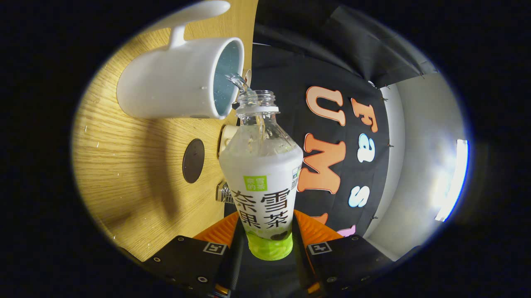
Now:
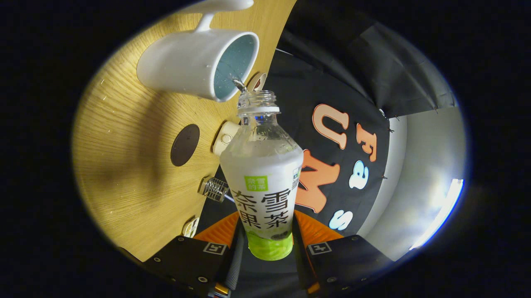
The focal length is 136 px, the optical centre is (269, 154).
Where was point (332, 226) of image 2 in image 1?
[351, 203]
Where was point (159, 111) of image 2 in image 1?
[158, 137]
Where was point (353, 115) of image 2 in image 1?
[345, 91]
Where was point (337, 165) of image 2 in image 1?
[341, 143]
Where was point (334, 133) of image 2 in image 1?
[331, 111]
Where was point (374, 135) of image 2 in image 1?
[370, 107]
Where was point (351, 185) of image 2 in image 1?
[360, 159]
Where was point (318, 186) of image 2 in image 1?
[329, 167]
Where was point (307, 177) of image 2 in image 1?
[315, 160]
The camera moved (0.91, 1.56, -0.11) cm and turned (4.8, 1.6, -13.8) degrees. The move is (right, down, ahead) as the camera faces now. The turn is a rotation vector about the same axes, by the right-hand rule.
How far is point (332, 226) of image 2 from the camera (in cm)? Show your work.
Same point in image 1: (351, 203)
Lens distortion: too large to triangulate
Depth by eye ≈ 74.2 cm
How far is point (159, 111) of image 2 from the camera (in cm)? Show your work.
Same point in image 1: (158, 137)
Lens distortion: too large to triangulate
Depth by eye ≈ 10.1 cm
